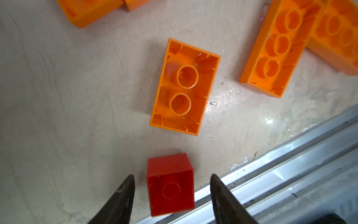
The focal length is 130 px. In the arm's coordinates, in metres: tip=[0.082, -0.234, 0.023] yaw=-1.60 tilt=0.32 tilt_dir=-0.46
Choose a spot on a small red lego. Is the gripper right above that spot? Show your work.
Small red lego: pixel (170, 180)
Spot straight below the gripper: (170, 180)
Gap right in the picture ≈ -0.002 m
Gap up in the picture ≈ 0.006 m
Picture right, in the arm's axes = (cos(yaw), sin(yaw)) = (cos(-1.60), sin(-1.60)) = (-0.029, -1.000)
Picture up, in the arm's axes = (-sin(yaw), cos(yaw)) = (1.000, -0.029)
Move = gap right * picture right + gap up * picture up = -0.002 * (-0.029, -1.000) + 0.006 * (1.000, -0.029) = (0.006, 0.002) m
New position = tip + move = (0.082, -0.234) + (0.006, 0.002) = (0.088, -0.232) m
Length of the move = sqrt(0.006^2 + 0.002^2) = 0.006 m
Lined up (within 0.02 m)? 0.006 < 0.02, so yes
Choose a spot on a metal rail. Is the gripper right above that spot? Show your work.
Metal rail: pixel (290, 174)
Spot straight below the gripper: (170, 180)
Gap right in the picture ≈ 0.127 m
Gap up in the picture ≈ -0.020 m (measured parallel to the ground, though from here the point appears above the landing spot)
Picture right, in the arm's axes = (cos(yaw), sin(yaw)) = (cos(-1.60), sin(-1.60)) = (-0.029, -1.000)
Picture up, in the arm's axes = (-sin(yaw), cos(yaw)) = (1.000, -0.029)
Move = gap right * picture right + gap up * picture up = 0.127 * (-0.029, -1.000) + (-0.020) * (1.000, -0.029) = (-0.024, -0.126) m
New position = tip + move = (0.082, -0.234) + (-0.024, -0.126) = (0.058, -0.360) m
Length of the move = sqrt((-0.024)^2 + (-0.126)^2) = 0.128 m
Lined up (within 0.02 m)? 0.128 >= 0.02, so no
